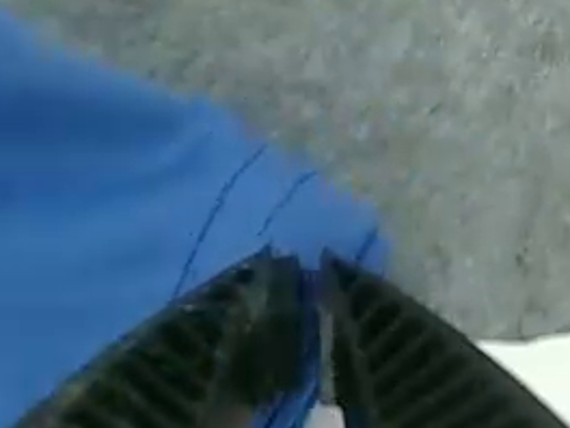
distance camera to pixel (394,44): 15.9 cm.
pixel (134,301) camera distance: 15.6 cm.
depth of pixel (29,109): 15.2 cm.
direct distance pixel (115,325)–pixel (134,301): 0.5 cm.
